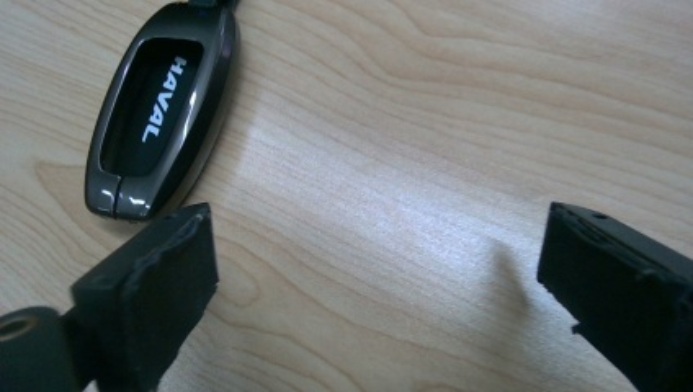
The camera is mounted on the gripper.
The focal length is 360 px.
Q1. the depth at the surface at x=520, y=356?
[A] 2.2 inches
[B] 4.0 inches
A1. B

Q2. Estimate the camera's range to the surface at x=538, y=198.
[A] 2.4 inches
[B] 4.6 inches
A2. B

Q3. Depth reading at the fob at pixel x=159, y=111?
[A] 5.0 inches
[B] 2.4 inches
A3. A

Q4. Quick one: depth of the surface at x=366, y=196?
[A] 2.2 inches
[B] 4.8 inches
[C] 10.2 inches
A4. B

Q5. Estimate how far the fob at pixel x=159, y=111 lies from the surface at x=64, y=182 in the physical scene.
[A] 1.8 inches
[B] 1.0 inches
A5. A

